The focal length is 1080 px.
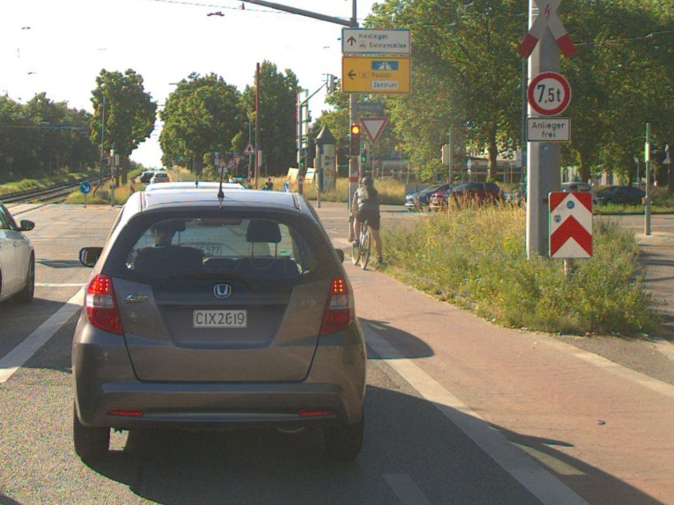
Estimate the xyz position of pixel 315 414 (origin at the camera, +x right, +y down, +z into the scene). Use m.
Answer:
(-0.12, 0.83, 5.87)

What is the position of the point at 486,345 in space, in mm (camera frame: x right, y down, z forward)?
(1507, 896, 11217)

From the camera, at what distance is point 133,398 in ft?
18.8

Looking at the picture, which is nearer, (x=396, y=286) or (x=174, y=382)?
(x=174, y=382)

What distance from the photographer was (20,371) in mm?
8746

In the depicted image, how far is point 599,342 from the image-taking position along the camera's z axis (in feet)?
38.0

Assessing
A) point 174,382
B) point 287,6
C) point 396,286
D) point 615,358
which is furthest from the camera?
point 287,6

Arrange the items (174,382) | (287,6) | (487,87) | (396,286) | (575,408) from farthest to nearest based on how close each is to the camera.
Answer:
(487,87), (287,6), (396,286), (575,408), (174,382)

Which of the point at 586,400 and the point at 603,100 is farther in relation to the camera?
the point at 603,100

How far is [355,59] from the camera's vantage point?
2995 cm

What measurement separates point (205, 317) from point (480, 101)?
71018mm

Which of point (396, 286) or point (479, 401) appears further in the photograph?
point (396, 286)

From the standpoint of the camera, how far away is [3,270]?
39.0 ft

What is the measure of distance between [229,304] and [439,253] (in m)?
11.2

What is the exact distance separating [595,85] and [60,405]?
72.5m

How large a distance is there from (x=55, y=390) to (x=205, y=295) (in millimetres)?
2914

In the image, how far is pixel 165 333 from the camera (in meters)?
5.68

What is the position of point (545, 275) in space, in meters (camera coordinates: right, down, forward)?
(2.50, 0.26, 13.39)

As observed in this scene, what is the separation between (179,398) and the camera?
18.7 ft

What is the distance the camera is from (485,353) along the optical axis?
34.8 feet

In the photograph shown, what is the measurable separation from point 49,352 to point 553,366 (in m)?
4.54

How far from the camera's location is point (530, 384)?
9.01m

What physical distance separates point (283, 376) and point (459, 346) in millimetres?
5522
